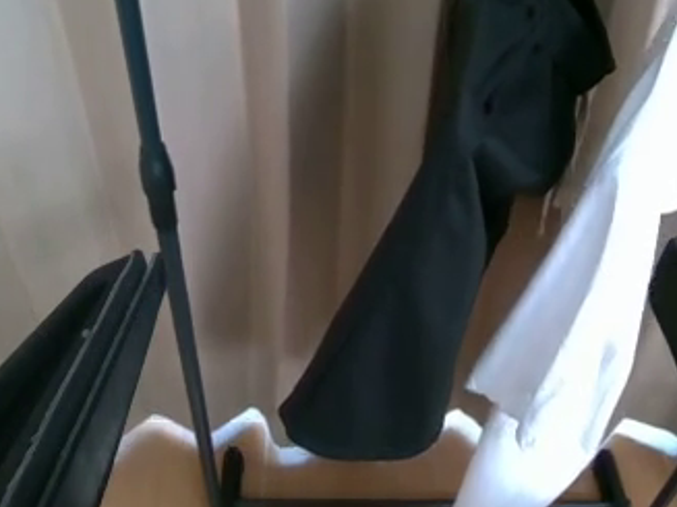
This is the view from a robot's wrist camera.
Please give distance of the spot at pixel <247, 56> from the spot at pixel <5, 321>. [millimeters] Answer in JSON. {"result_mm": 600}
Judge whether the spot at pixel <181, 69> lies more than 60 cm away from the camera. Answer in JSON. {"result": true}
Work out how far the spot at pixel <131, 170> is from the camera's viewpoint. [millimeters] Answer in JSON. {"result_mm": 877}
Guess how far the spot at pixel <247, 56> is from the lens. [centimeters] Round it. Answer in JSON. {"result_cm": 78}
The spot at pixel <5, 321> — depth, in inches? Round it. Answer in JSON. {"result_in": 42}
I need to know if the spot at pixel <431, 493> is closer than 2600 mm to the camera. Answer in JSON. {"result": true}
